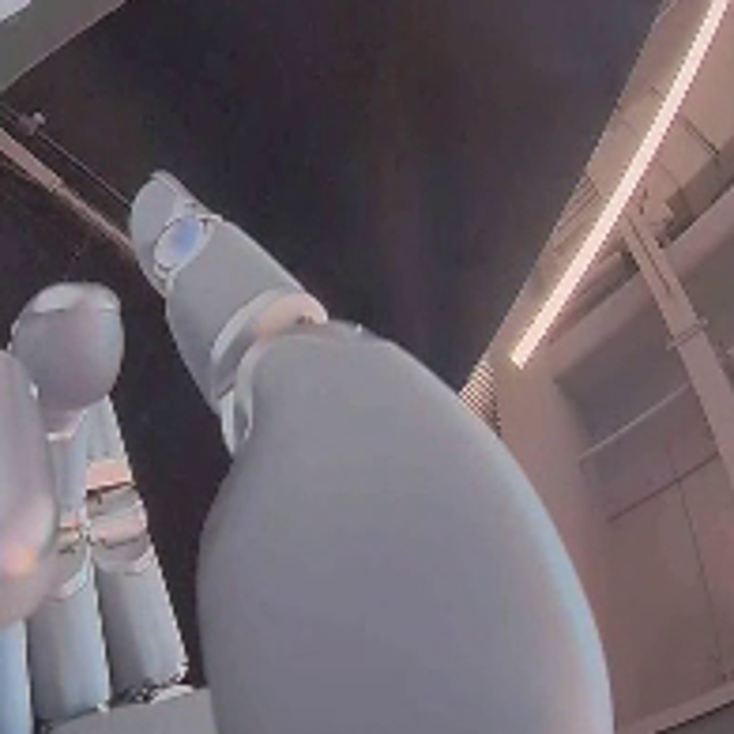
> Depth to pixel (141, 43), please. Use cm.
In camera coordinates, pixel (141, 43) has a depth of 87.8 cm.
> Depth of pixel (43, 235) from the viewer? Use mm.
The estimated depth of pixel (43, 235) from the camera is 721 mm.
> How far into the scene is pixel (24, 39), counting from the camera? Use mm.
From the viewpoint of this photo, pixel (24, 39) is 316 mm away.
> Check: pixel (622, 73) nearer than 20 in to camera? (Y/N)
N
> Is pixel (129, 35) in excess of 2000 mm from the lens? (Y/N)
N
